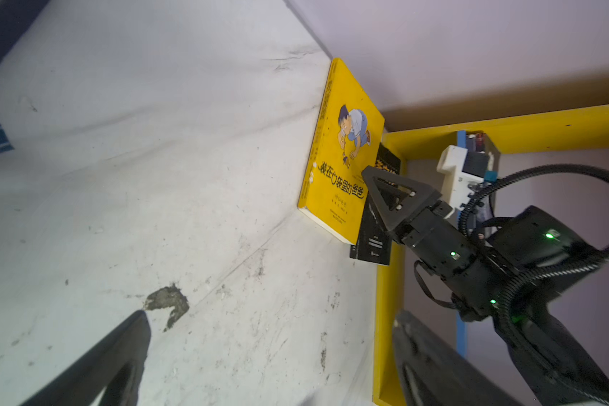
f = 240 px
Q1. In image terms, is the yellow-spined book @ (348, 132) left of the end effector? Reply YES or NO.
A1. NO

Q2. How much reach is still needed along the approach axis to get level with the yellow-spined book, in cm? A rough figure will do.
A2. 28 centimeters

